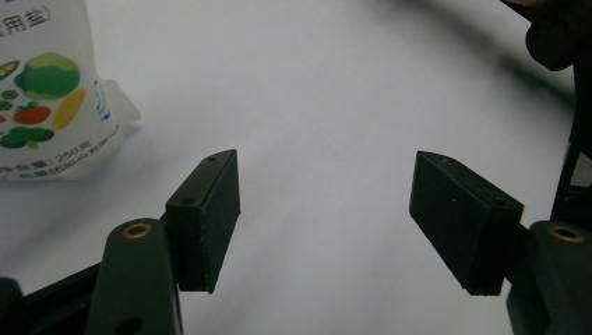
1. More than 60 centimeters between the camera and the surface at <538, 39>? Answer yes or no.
no
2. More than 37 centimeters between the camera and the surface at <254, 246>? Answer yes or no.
no
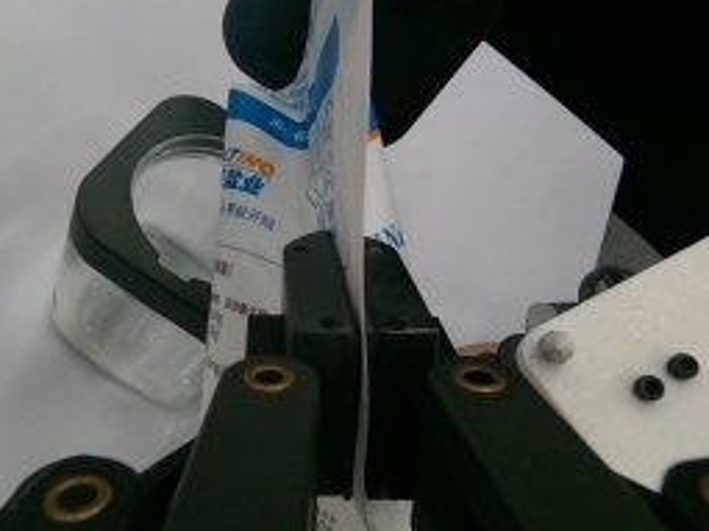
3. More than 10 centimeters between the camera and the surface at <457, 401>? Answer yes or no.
no
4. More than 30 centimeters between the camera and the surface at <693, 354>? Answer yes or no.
no
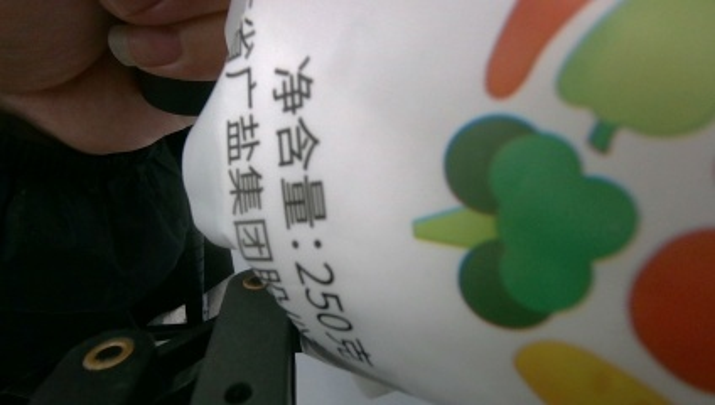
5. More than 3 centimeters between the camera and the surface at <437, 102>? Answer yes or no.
yes
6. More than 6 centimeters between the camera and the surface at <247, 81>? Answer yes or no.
yes
